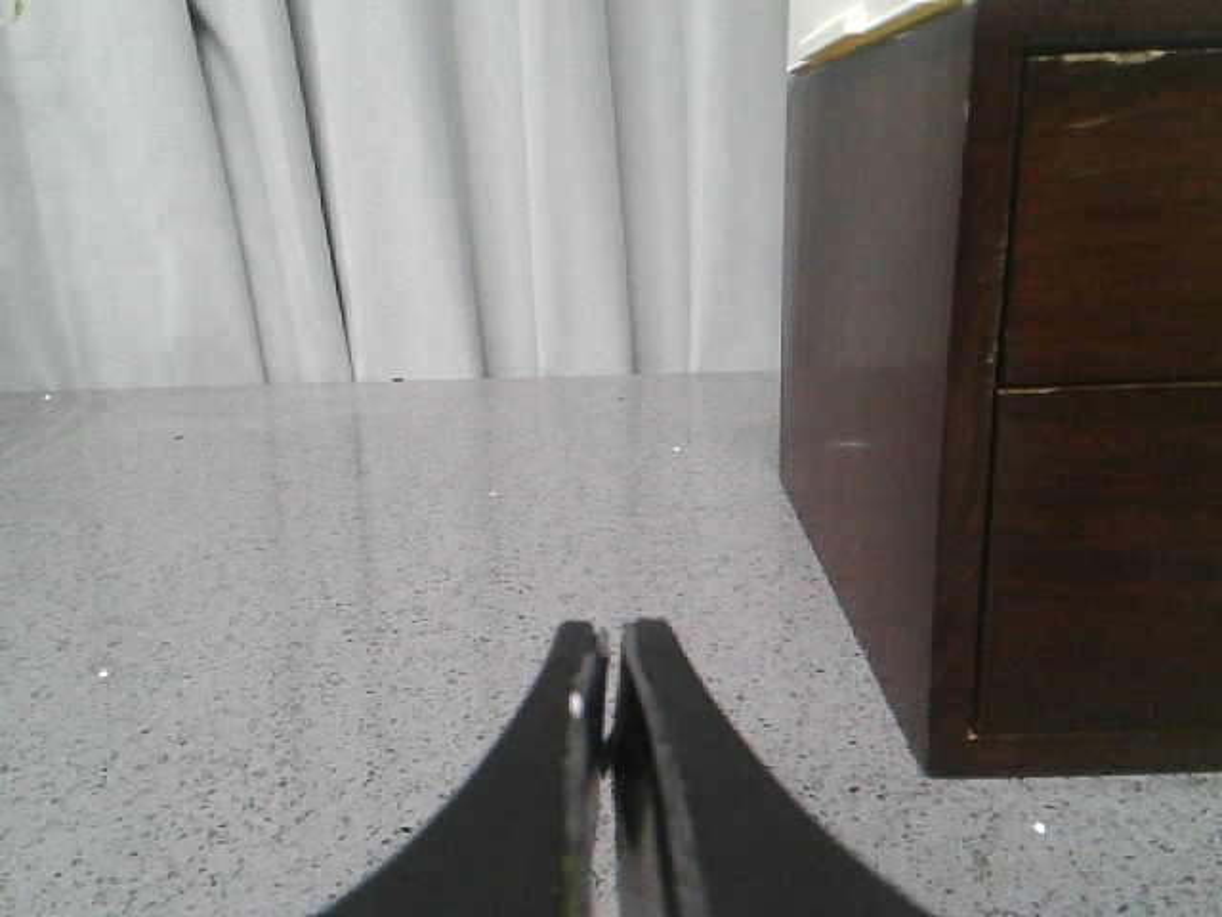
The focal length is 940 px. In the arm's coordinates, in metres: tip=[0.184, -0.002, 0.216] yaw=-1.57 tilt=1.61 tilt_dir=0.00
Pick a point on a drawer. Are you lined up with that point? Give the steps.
Drawer: pixel (1114, 300)
Where the gripper would land if lowered straight down: below the picture
Offset right in the picture ≈ 0.124 m
Offset up in the picture ≈ 0.127 m
Picture right, in the arm's axes = (cos(yaw), sin(yaw)) = (cos(-1.57), sin(-1.57)) = (0.001, -1.000)
Picture up, in the arm's axes = (-sin(yaw), cos(yaw)) = (1.000, 0.001)
Move = offset right × picture right + offset up × picture up = 0.124 × (0.001, -1.000) + 0.127 × (1.000, 0.001) = (0.127, -0.124) m
Goal = tip + move = (0.184, -0.002) + (0.127, -0.124) = (0.311, -0.126) m
Distance to move = √(0.127² + (-0.124)²) = 0.177 m
Lined up (within 0.02 m)? 0.177 ≥ 0.02, so no
